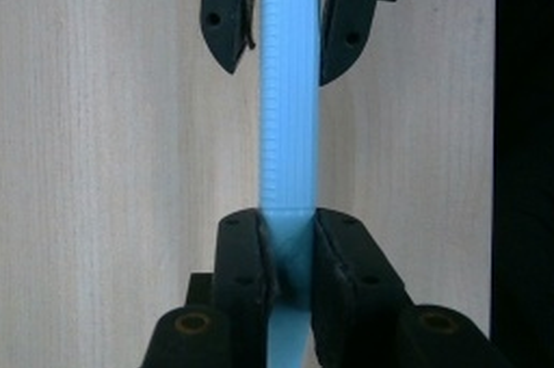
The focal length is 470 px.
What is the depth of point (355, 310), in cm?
6.9
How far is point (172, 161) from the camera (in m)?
0.161
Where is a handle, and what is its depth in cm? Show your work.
Pixel: (288, 117)
Opposite edges: (260, 214), (314, 214)
Apparent span = 314 - 260 = 54 px
Physical span ≈ 1.0 cm
Distance = focal length · physical span / apparent span = 470 · 1.0 / 54 = 8.7 cm
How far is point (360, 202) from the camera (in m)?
0.163
